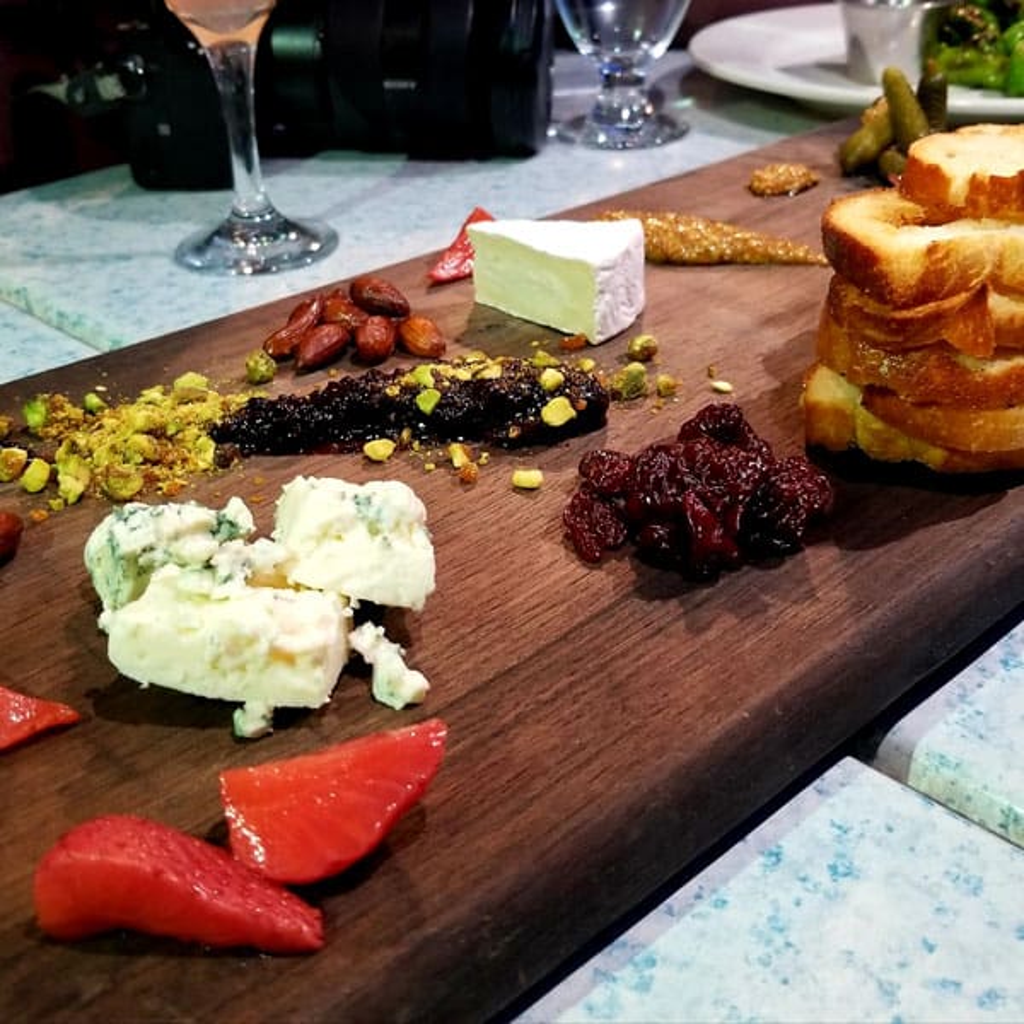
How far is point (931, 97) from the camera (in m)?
0.501
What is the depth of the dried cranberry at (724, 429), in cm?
31.3
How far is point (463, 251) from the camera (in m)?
0.438
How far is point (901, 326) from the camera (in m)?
0.293
